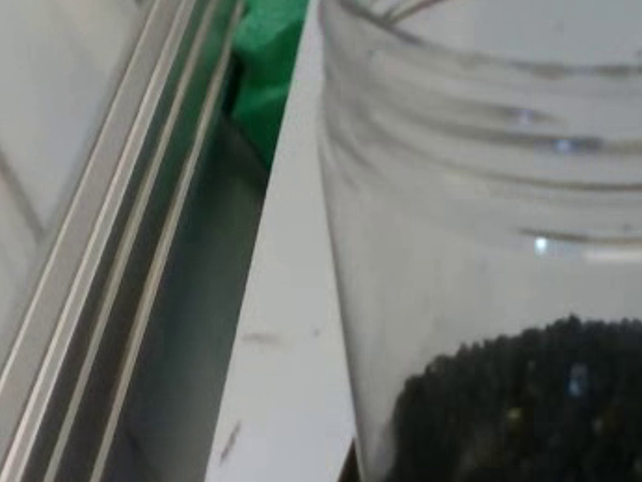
pixel 173,307 distance to camera: 0.795 m
closest to lens, pixel 45,198 or pixel 92,369: Pixel 92,369
pixel 15,339 distance to camera: 0.636 m
measured depth of pixel 134,415: 0.714 m
distance camera to pixel 229,32: 0.872 m
pixel 60,10 depth: 0.815 m
